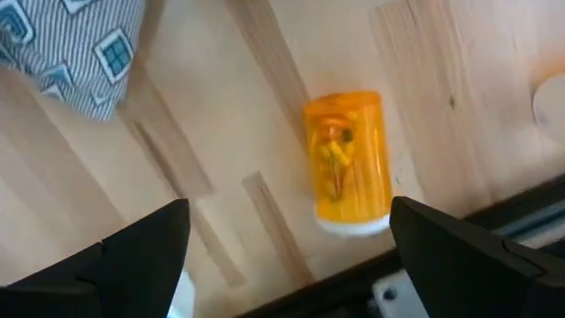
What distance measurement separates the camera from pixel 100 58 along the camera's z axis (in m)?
0.141

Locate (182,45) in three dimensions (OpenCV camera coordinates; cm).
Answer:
(-5.2, -5.9, 16.8)

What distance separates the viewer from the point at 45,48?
0.130 meters

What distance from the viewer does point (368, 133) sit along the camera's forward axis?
165 millimetres

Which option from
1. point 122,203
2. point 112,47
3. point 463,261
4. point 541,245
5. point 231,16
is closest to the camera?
point 463,261

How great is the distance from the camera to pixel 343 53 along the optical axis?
18.1cm

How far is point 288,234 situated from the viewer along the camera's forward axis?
217 mm

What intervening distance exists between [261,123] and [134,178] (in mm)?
81

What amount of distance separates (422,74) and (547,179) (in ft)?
0.405

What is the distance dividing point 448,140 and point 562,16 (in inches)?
3.47

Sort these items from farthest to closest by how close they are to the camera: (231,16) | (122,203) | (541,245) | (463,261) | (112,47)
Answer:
(541,245) > (122,203) > (231,16) > (112,47) > (463,261)

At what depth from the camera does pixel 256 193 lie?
0.204 metres

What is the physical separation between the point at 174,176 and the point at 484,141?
19.3 cm

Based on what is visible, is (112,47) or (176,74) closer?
(112,47)

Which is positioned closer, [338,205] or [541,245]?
[338,205]

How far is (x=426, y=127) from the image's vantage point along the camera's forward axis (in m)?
0.203

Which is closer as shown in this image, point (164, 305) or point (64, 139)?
point (164, 305)

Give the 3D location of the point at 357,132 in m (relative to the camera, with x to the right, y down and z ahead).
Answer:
(0.036, -0.013, 0.165)

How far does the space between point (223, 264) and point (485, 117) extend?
19.1cm

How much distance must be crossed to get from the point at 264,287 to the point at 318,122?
12.8 centimetres

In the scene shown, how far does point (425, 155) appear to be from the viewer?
0.690 ft

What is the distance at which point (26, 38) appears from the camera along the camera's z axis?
4.95 inches

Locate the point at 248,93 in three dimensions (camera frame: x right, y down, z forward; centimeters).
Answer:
(-1.9, -3.6, 18.2)
